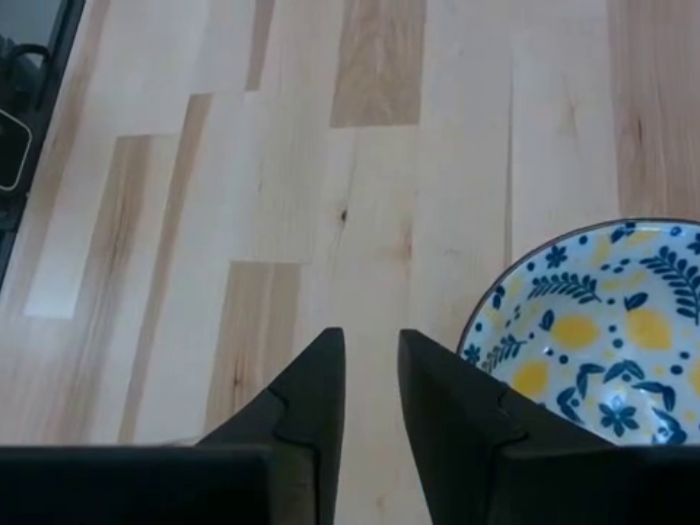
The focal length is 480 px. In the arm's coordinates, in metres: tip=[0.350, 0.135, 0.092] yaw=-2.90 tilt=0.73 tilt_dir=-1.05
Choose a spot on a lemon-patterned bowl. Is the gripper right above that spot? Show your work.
Lemon-patterned bowl: at (629, 350)
Where the gripper would land: (407, 387)
Offset right in the picture ~ 0.083 m
Offset up in the picture ~ 0.010 m
Picture right, in the arm's axes = (cos(yaw), sin(yaw)) = (cos(-2.90), sin(-2.90)) = (-0.971, -0.239)
Picture up, in the arm's axes = (-sin(yaw), cos(yaw)) = (0.239, -0.971)
Move = offset right * picture right + offset up * picture up = 0.083 * (-0.971, -0.239) + 0.010 * (0.239, -0.971) = (-0.078, -0.030) m
Target = tip + move = (0.350, 0.135) + (-0.078, -0.030) = (0.272, 0.105) m
Distance to move = sqrt((-0.078)**2 + (-0.030)**2) = 0.084 m
Lined up (within 0.02 m)? 0.084 >= 0.02, so no
